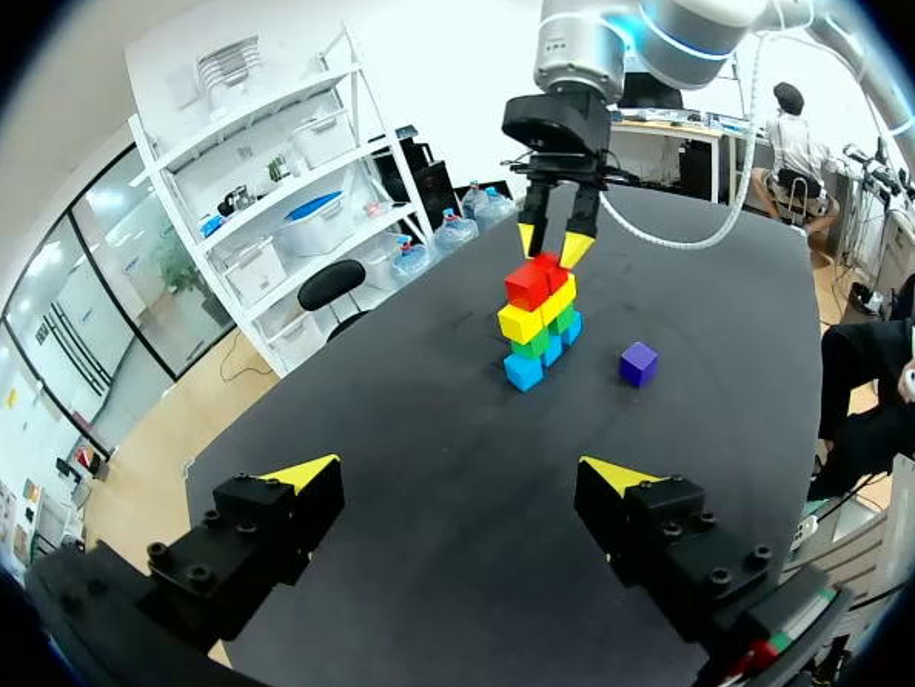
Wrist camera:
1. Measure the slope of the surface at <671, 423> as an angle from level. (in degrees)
0 deg
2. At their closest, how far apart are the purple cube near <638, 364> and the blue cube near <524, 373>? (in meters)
0.085 m
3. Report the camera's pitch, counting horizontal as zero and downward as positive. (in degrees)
40 deg
